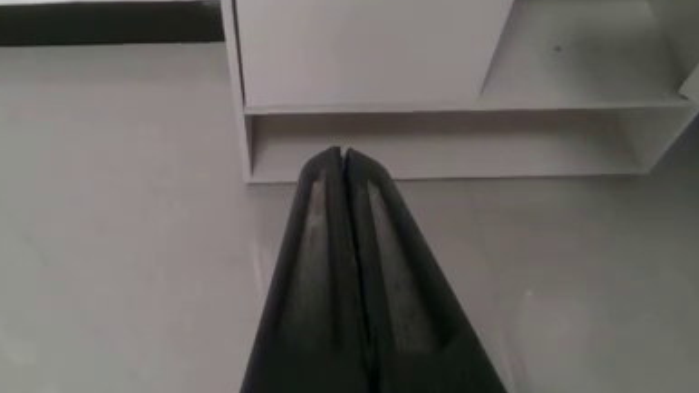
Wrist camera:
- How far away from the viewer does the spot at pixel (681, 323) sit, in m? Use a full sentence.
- Along the camera's viewing axis, the spot at pixel (681, 323) is 0.59 m out.
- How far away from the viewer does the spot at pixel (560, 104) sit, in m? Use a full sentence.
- Along the camera's viewing axis, the spot at pixel (560, 104) is 0.57 m out.
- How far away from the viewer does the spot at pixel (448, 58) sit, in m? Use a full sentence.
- Along the camera's viewing axis, the spot at pixel (448, 58) is 0.52 m out.
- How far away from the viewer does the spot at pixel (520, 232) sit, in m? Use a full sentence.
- Along the camera's viewing axis, the spot at pixel (520, 232) is 0.63 m out.
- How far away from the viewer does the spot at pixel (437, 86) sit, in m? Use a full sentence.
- Along the camera's viewing axis, the spot at pixel (437, 86) is 0.54 m out.
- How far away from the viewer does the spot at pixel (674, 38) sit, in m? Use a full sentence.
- Along the camera's viewing axis, the spot at pixel (674, 38) is 0.59 m out.
